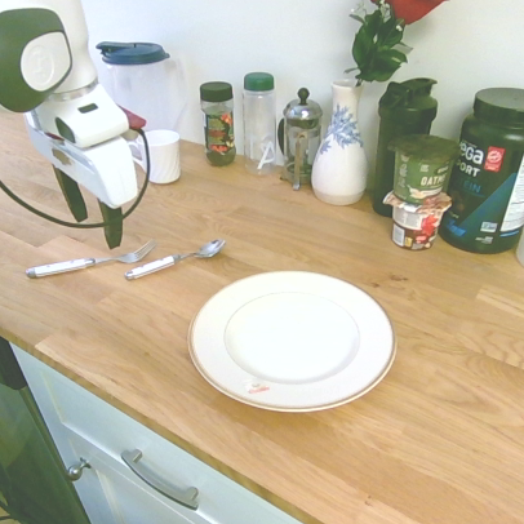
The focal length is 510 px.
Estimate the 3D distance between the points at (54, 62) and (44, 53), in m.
0.016
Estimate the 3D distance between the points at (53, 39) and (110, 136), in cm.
11.2
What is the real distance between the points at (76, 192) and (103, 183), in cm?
16.2
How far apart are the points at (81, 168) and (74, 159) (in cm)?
1.6
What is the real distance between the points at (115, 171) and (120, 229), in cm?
12.3
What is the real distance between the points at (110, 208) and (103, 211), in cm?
0.9
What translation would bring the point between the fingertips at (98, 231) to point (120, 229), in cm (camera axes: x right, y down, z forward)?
4.3, 0.2, -4.1
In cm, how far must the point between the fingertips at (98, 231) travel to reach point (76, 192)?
6.1
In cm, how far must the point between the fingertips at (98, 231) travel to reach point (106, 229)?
6.4
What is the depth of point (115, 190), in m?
0.590
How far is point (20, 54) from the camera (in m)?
0.441
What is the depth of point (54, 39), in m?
0.472
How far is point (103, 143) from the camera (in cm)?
56.6
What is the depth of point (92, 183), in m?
0.610
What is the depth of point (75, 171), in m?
0.627
